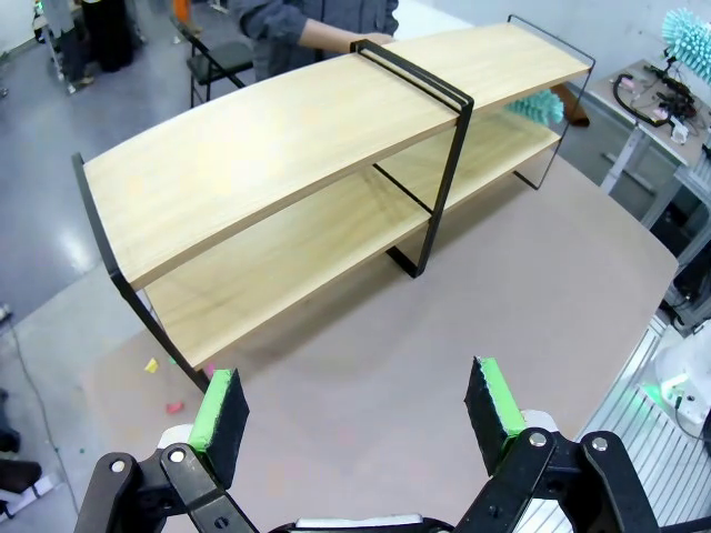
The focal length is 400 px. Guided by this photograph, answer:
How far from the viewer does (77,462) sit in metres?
1.161

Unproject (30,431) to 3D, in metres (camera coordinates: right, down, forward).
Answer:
(-1.350, 0.660, 1.186)

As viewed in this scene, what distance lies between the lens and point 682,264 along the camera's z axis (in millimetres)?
1503

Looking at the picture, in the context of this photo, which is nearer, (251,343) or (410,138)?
(410,138)

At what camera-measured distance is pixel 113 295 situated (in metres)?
1.583

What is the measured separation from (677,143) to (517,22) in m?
1.245

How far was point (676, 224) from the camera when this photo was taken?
1876 mm

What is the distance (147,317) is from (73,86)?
3.575 m

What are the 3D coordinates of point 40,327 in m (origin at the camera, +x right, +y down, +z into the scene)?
(-1.467, 0.254, 1.462)

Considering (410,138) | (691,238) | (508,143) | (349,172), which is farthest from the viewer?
(691,238)

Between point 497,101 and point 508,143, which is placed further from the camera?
point 508,143

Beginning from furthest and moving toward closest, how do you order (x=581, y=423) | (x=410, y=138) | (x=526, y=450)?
1. (x=581, y=423)
2. (x=410, y=138)
3. (x=526, y=450)

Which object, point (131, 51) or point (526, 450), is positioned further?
point (131, 51)

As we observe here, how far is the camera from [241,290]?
0.499 meters

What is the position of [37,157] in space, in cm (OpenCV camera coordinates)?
(-227.0, -82.4, 215.2)

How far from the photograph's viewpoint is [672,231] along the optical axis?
6.028 feet

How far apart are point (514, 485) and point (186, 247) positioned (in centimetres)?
29.6

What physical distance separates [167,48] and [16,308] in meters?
2.723

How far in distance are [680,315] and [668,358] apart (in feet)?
4.424

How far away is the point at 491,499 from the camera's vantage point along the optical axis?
0.251ft

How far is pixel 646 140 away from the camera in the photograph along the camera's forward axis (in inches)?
91.08

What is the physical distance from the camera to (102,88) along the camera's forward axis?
2.649m

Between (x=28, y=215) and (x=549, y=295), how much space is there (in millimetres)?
2643
